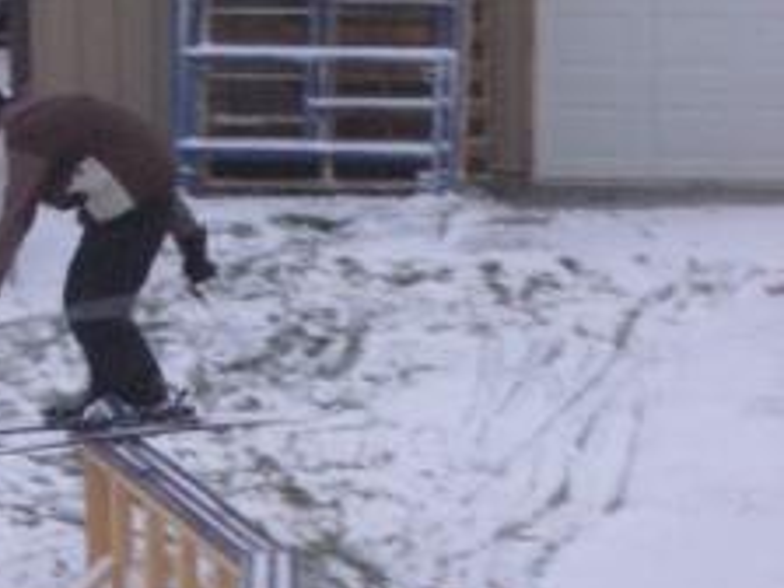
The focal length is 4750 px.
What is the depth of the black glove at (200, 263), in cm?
1845.0
